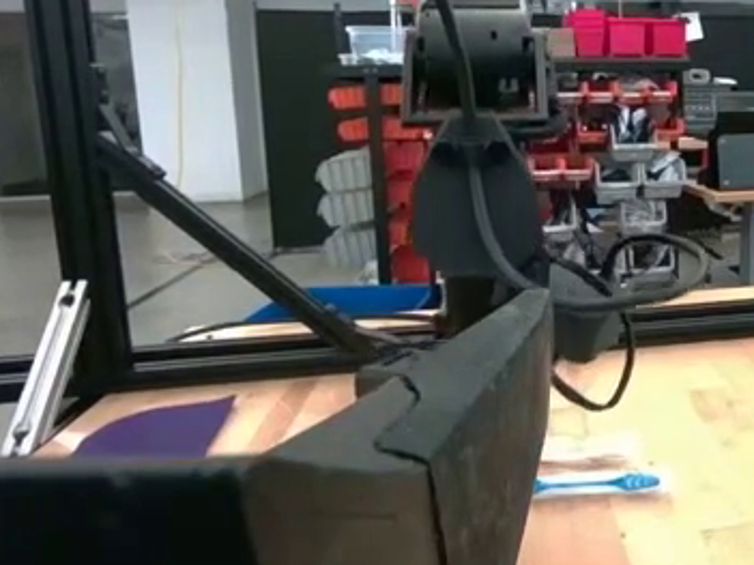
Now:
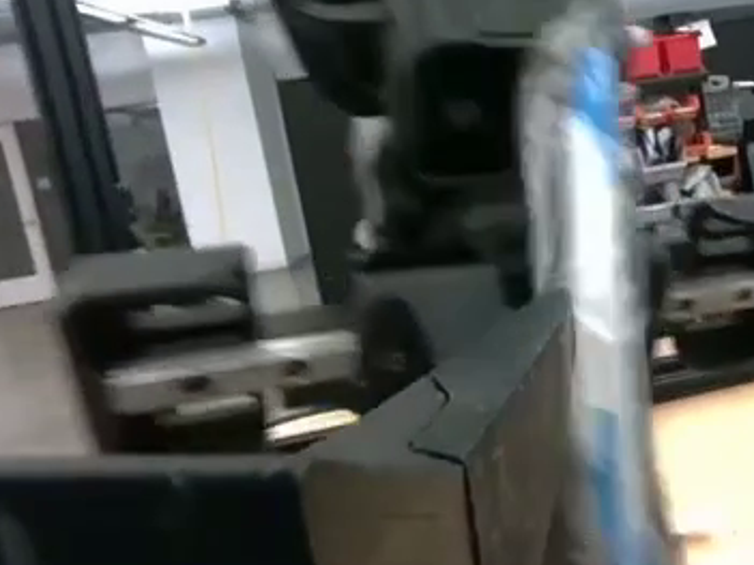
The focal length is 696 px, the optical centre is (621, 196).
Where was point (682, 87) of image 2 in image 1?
[662, 71]
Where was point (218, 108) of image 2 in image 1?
[190, 28]
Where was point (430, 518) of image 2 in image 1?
on the gripper
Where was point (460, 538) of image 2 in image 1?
on the gripper
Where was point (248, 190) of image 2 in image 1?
[211, 116]
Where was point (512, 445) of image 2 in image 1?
on the gripper
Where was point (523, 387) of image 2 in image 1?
on the gripper
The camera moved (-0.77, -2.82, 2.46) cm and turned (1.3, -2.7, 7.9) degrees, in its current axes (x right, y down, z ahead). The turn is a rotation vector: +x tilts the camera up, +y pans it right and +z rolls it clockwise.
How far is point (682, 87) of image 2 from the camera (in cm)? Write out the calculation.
Match in image 1: (662, 71)
Lens distortion: small
Corrected for the turn = (662, 71) rotated by (-1.3, 2.7, -7.9) degrees = (678, 80)
Parallax in y = 80 − 87 = -7 px, too small to triangulate
Depth ≈ 232.1 cm
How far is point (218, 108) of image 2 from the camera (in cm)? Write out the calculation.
Match in image 1: (190, 28)
Lens distortion: small
Corrected for the turn = (190, 28) rotated by (-1.3, 2.7, -7.9) degrees = (219, 106)
Parallax in y = 106 − 108 = -2 px, too small to triangulate
Depth ≈ 504.4 cm
